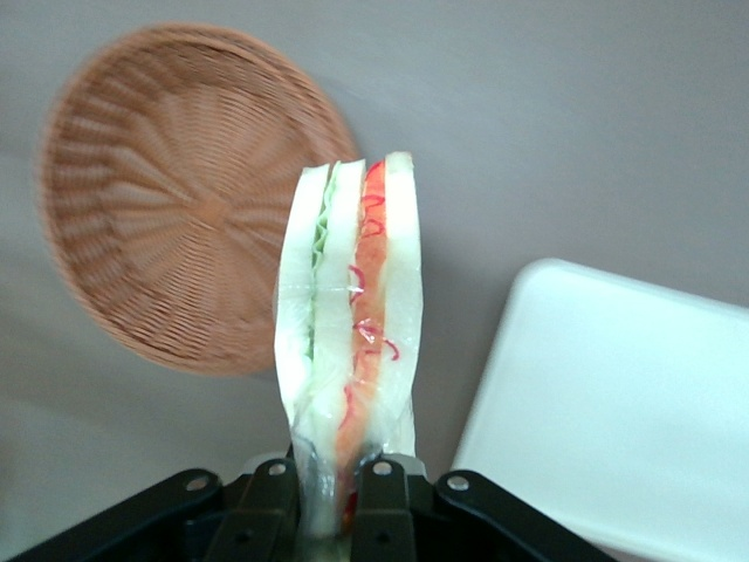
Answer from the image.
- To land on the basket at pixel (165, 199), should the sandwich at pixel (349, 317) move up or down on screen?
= up
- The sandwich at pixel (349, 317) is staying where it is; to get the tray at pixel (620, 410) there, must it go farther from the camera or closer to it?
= closer
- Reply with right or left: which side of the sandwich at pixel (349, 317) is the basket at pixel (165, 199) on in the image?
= left
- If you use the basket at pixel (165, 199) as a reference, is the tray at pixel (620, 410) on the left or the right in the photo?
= right
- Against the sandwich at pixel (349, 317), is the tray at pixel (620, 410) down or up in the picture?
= down
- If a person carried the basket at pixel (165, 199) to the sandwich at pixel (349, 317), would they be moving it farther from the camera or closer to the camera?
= closer
